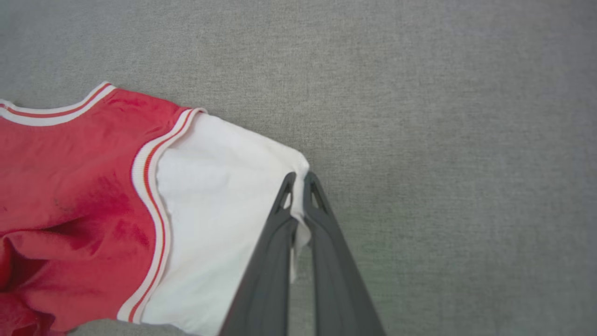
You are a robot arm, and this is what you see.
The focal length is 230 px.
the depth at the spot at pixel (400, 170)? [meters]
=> Approximately 0.145 m
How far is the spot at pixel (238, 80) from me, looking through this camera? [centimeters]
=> Approximately 17.2 cm
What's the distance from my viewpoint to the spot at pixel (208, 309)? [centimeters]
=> Approximately 13.3 cm
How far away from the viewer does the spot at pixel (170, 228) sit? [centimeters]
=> Approximately 14.9 cm
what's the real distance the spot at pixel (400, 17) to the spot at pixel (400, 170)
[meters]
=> Approximately 0.116 m
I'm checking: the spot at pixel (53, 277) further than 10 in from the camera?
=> No
